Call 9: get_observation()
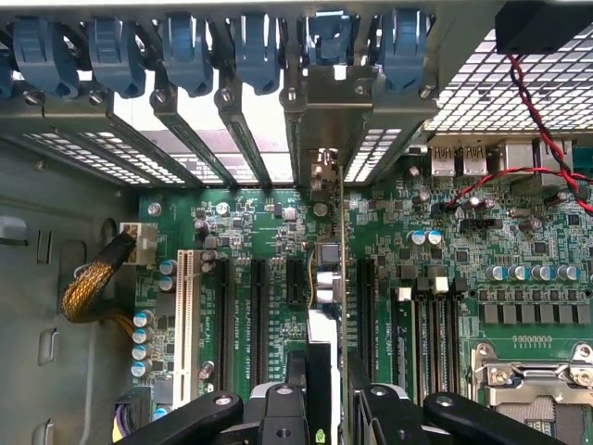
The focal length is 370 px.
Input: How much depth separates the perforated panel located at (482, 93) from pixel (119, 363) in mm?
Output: 66 mm
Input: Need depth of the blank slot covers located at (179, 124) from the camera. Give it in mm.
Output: 123 mm
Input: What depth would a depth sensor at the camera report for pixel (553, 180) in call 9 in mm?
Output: 189 mm
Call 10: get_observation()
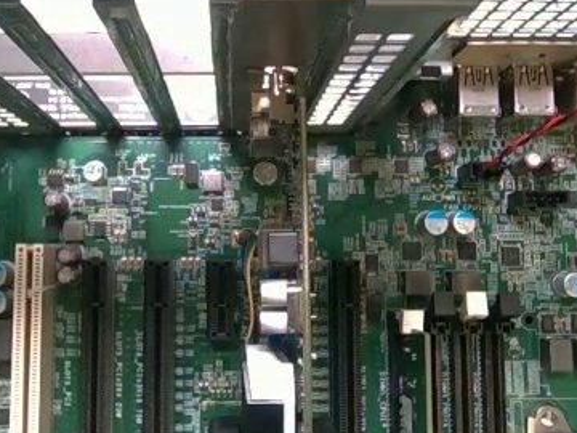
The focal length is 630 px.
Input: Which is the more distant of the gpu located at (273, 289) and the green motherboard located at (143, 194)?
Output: the green motherboard
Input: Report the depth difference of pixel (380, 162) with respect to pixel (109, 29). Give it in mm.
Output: 101 mm
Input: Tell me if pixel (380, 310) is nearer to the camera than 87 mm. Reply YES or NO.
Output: NO
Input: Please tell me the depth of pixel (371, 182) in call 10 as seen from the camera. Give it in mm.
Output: 220 mm
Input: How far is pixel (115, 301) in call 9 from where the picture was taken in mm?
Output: 203 mm
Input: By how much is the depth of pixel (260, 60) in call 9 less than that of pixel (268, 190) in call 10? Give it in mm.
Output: 118 mm
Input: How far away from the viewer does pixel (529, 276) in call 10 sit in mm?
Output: 222 mm
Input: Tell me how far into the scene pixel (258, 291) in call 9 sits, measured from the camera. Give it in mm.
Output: 214 mm
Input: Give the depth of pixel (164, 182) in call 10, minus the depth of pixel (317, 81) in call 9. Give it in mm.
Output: 104 mm
